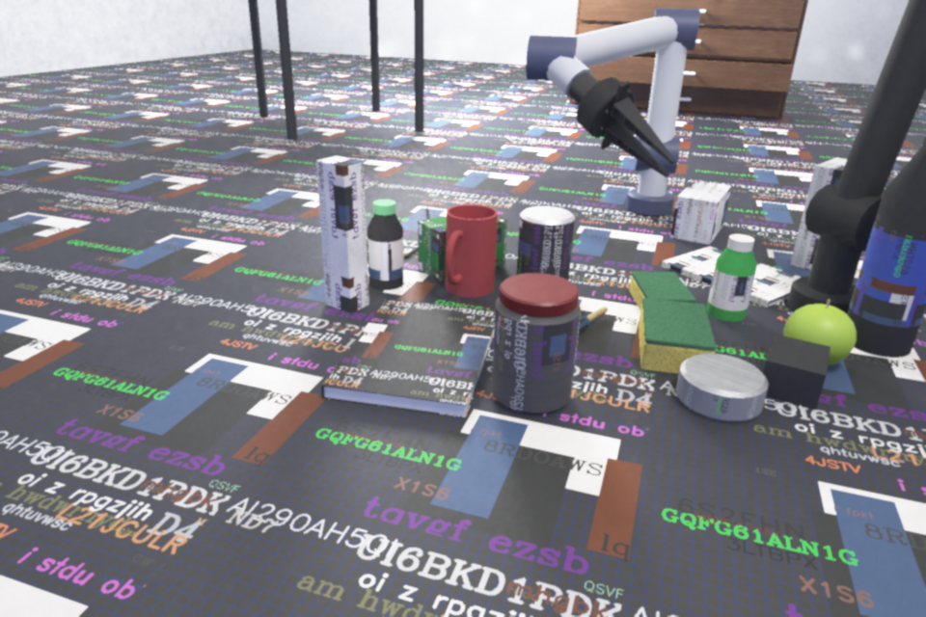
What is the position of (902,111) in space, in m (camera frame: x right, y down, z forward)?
(0.511, -0.230, 0.780)

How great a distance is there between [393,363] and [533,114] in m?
1.805

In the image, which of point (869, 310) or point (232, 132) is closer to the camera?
point (869, 310)

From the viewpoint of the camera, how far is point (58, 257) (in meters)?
1.014

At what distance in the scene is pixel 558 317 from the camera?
0.624 metres

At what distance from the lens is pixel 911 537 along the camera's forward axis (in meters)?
0.526

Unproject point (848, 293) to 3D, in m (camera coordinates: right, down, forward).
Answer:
(0.502, -0.019, 0.873)

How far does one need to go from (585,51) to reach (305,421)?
2.496ft

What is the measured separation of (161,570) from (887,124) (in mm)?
877

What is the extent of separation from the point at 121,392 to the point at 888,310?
0.848 m

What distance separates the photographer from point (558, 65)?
3.410 ft

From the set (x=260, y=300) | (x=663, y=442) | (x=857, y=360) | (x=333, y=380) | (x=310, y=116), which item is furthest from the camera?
(x=310, y=116)

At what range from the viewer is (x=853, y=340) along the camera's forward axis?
73.9 centimetres

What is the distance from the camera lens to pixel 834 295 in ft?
2.848

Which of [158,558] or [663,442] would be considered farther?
[663,442]

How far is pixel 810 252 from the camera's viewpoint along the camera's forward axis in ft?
3.392

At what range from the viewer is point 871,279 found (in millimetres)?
779
